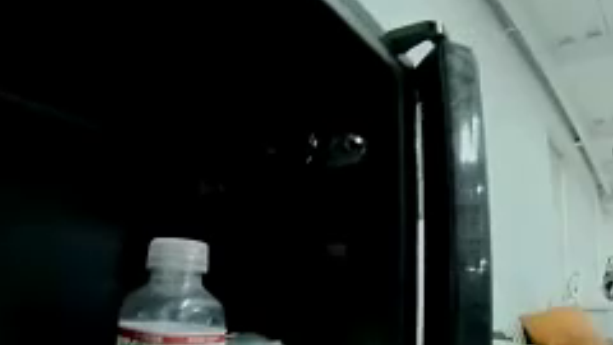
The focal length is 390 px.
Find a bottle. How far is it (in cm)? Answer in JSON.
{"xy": [172, 328], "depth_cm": 23.2}
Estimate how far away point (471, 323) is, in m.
0.28
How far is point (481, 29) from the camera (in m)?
2.20
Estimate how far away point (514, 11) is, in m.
2.31
